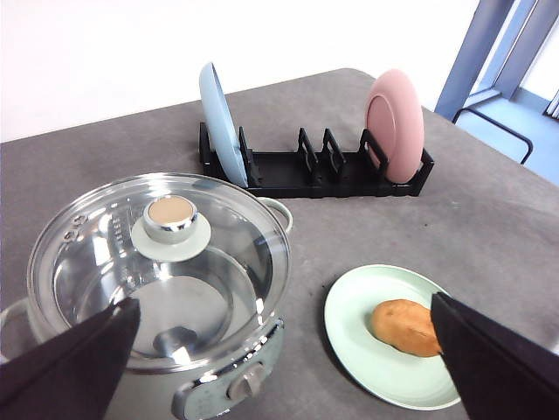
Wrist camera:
Comparing the knob seen at (245, 385) with the lid seen at (185, 244), the longer one in reality is the lid.
For the potato seen at (400, 323) to get to the black dish rack seen at (306, 172), it must be dragged across the image to the left.
Which way the lid seen at (185, 244) moves to reach the plate seen at (414, 382), left or right in the image: right.
